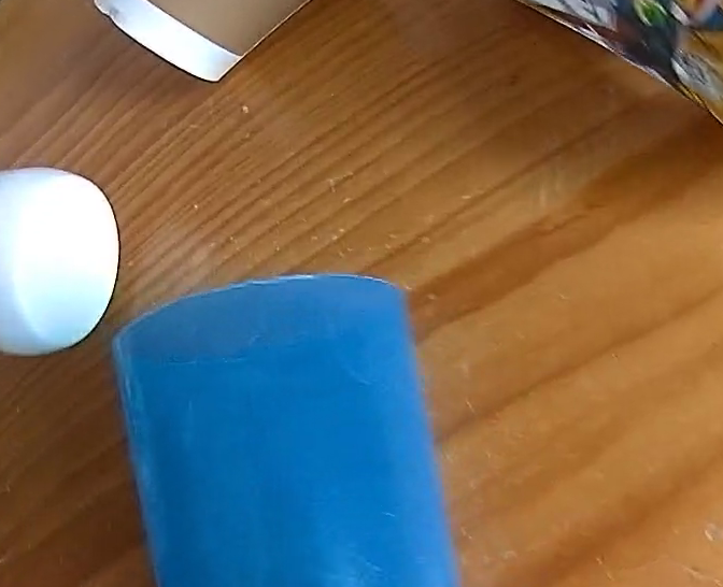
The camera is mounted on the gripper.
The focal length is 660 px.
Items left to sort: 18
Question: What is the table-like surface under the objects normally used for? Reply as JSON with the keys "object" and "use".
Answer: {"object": "table", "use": "holding things at a convenient height"}

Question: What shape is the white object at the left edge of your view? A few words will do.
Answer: Rounded, a bit like an egg

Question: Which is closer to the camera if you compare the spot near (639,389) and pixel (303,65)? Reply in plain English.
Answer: The spot near (639,389) is the nearer one.

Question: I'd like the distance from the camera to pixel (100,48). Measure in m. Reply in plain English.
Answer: Its depth is about 0.262 meters.

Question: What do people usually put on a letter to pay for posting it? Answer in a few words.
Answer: A postage stamp

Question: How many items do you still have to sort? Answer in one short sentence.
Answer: There are 18 items left to sort.

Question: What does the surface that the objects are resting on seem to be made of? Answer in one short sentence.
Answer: It seems to be made of wood.

